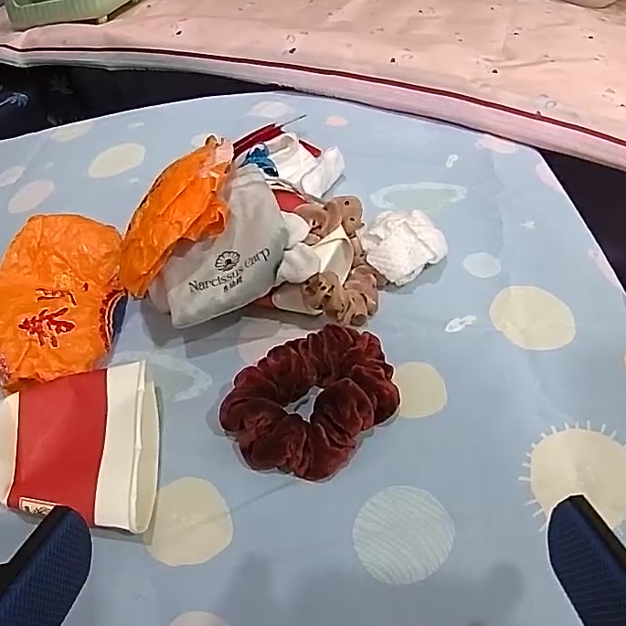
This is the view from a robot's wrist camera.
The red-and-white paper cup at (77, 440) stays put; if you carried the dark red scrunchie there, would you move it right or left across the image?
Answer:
Left.
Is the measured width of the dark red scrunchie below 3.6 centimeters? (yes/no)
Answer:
No.
